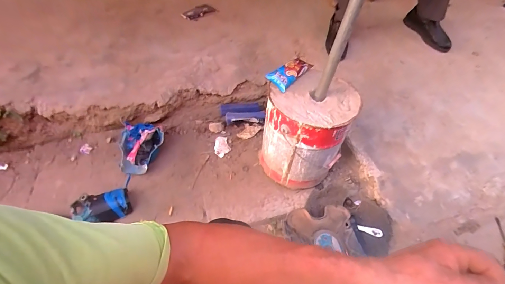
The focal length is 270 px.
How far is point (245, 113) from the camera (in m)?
1.222
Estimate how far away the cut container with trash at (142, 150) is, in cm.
110.5
